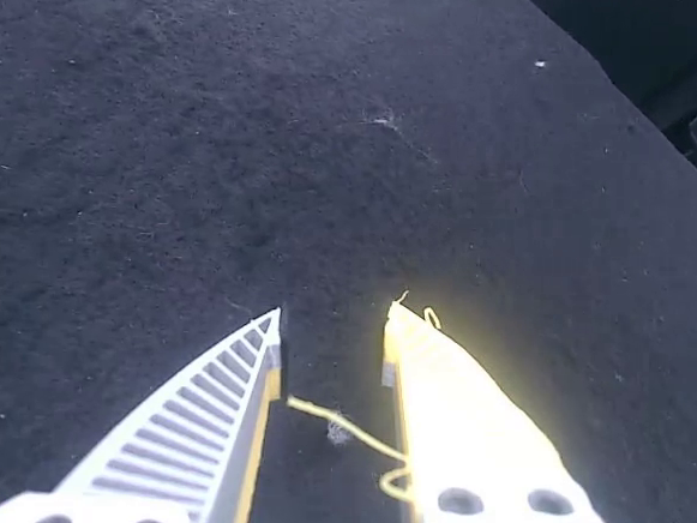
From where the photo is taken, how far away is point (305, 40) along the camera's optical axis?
25.7cm

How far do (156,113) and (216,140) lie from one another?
0.078ft

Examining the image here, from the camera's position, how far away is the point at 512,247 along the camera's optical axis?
262 mm

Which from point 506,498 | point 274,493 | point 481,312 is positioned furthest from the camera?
point 481,312

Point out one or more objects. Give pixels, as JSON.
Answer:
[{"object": "stray yellow thread", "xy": [338, 420]}]

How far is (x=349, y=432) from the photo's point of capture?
189 millimetres

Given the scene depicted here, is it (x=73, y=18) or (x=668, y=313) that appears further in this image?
(x=668, y=313)

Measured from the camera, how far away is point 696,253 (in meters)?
0.332

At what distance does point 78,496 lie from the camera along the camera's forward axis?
0.084 meters

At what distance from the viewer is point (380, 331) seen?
0.210m

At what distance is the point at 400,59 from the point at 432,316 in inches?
5.55

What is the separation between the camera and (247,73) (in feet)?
0.764

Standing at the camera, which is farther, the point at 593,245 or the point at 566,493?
the point at 593,245

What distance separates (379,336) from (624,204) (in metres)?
0.196

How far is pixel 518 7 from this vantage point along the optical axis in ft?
1.183

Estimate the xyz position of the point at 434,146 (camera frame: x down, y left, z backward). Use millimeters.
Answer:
(-56, -43, -267)

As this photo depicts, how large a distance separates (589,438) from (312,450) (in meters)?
0.126

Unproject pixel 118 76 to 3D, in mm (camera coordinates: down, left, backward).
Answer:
(-70, 87, -204)
